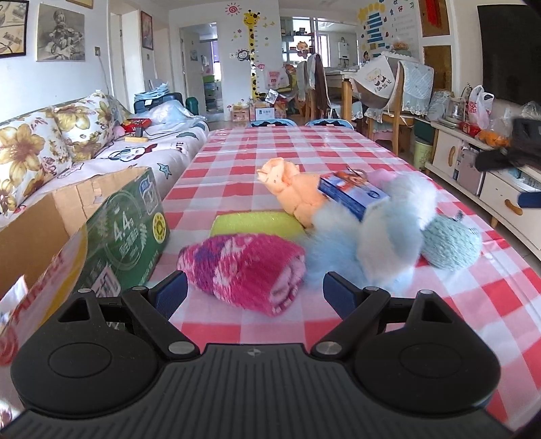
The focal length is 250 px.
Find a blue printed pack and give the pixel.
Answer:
(355, 196)

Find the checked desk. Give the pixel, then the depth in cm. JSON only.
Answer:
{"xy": [338, 152], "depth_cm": 61.2}

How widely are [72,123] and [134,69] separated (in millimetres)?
1904

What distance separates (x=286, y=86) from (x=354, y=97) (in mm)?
1962

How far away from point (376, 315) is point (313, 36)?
5.015 meters

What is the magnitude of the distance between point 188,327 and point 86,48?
6.828ft

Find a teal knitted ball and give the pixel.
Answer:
(450, 240)

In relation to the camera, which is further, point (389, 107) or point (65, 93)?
point (389, 107)

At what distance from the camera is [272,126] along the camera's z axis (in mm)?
958

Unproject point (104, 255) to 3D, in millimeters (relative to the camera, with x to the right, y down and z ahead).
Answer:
(-122, 33, 173)

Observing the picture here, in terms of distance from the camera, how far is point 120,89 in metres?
2.241

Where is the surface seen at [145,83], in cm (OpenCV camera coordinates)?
(-131.7, -155.3, 247.7)

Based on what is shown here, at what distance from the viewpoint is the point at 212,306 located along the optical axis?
212mm

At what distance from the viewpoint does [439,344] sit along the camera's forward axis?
4.9 cm

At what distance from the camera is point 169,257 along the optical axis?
0.281m

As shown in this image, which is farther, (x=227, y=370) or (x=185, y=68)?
(x=185, y=68)

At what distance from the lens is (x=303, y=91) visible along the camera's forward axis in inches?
91.28

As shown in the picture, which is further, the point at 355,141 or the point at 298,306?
the point at 355,141

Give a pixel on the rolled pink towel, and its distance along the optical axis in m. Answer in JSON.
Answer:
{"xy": [247, 270], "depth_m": 0.184}

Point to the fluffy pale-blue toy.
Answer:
(382, 236)

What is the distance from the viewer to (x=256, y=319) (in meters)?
0.196

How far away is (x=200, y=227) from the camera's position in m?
0.331

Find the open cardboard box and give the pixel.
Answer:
(112, 216)
